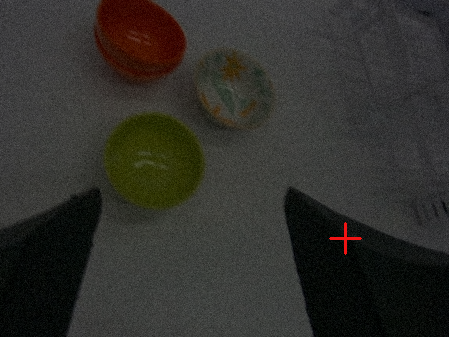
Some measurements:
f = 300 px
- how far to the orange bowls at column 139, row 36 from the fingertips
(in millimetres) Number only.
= 326
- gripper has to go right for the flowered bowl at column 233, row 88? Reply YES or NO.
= YES
